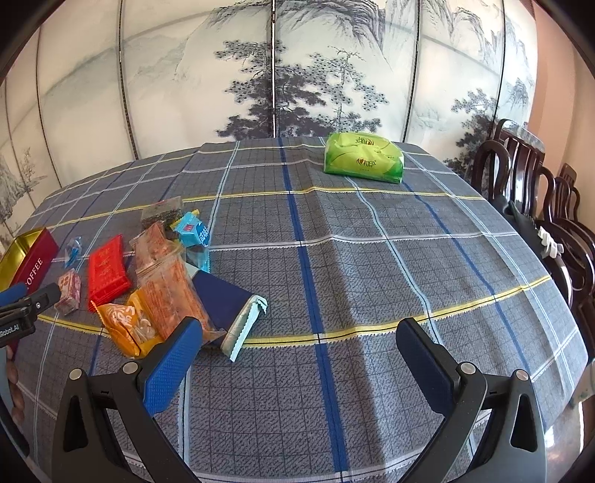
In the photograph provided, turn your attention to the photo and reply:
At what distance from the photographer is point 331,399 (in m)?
0.133

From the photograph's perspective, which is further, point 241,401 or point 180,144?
point 180,144

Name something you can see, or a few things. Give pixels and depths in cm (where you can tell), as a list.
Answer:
- tin (34, 260)
- table (372, 260): 23.0 cm
- dark blue pack (223, 297): 17.5 cm
- orange packet (126, 323): 13.1 cm
- green tissue pack (363, 158): 33.9 cm

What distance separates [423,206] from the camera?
12.13 inches

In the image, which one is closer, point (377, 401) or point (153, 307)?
point (377, 401)

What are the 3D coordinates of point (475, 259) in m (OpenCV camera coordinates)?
(0.228, 0.011, 0.231)

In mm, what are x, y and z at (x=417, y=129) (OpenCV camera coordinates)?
(463, -477, 713)

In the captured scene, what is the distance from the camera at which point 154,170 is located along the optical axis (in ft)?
1.364

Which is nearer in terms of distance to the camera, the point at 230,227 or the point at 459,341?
the point at 459,341

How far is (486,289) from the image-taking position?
7.68 inches

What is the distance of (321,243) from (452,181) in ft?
1.239

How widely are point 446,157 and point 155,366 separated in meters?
1.125

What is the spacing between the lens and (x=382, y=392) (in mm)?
133

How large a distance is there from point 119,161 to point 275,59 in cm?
64.1

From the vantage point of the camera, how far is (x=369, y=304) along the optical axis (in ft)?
0.614

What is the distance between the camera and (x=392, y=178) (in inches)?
13.86

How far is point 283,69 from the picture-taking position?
0.504 meters

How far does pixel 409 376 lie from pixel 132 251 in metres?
0.323
